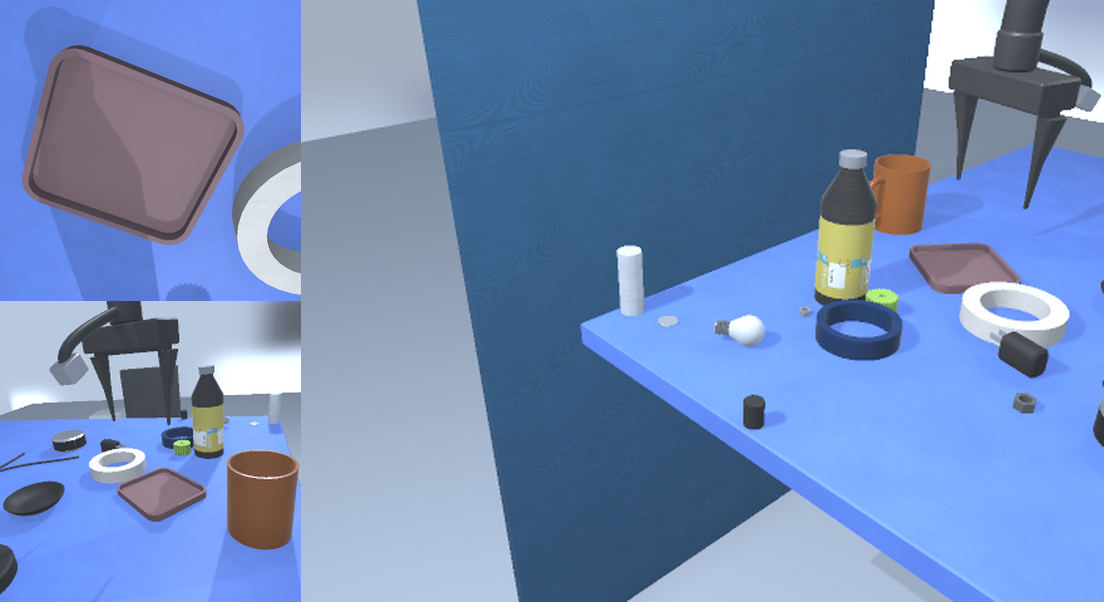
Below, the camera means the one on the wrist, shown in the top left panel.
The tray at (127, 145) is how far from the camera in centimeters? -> Approximately 23.0 cm.
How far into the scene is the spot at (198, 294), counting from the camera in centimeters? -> The depth is 28.9 cm.
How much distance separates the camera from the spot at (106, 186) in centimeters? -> It's 24.5 cm away.
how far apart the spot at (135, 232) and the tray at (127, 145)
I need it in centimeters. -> Approximately 6.6 cm.
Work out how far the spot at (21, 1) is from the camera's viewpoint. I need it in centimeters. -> Maybe 19.8 cm.
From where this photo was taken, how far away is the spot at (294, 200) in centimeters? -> The depth is 24.2 cm.
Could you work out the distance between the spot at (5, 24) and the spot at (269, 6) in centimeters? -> My estimate is 15.1 cm.
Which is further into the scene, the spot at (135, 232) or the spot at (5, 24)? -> The spot at (135, 232) is farther.
